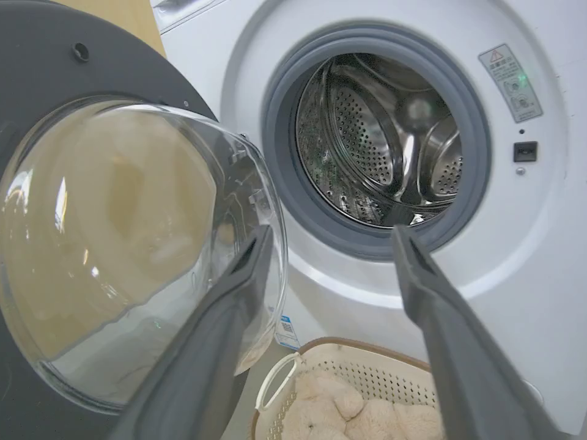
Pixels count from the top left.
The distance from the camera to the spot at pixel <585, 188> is 0.262 m.
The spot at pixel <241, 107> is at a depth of 0.497 m.
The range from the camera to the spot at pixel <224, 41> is 0.442 m.
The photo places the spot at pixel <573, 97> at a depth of 0.238 m.
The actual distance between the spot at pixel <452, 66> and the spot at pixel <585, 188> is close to 0.185 m.
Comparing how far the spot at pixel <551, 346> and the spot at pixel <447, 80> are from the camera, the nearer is the spot at pixel <447, 80>.
